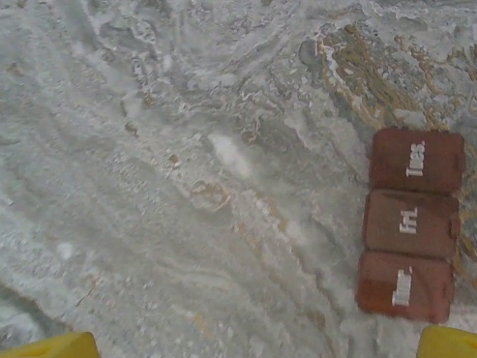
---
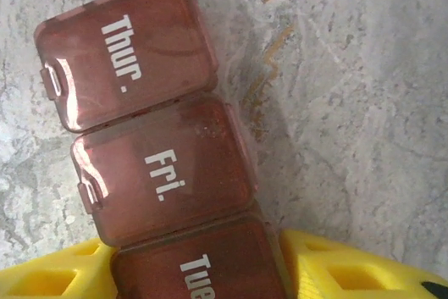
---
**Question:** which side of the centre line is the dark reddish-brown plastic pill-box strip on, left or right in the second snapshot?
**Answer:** Left.

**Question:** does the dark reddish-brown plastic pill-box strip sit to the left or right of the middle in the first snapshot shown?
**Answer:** Right.

